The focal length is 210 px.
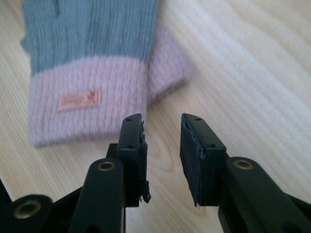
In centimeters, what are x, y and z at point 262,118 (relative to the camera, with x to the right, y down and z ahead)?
(7.4, 0.2, 15.1)

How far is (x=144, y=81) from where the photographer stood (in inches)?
5.95

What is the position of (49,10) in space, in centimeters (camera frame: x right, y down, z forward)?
(-8.7, -8.7, 16.7)

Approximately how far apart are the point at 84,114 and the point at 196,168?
0.09 meters

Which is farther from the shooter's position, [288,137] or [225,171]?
[288,137]

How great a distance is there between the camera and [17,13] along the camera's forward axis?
18.2 centimetres

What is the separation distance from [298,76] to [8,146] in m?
0.23

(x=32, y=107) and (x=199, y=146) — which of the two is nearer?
(x=199, y=146)

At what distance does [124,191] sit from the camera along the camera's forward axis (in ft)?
0.20

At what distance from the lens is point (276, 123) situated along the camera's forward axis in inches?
5.89

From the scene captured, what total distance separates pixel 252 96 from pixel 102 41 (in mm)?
117

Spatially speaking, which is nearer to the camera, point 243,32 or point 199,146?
point 199,146

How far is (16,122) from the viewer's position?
0.17m

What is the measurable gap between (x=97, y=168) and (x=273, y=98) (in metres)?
0.14

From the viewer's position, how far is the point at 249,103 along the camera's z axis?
0.15m

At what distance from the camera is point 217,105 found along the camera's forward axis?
155mm

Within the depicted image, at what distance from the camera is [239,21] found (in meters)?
0.16
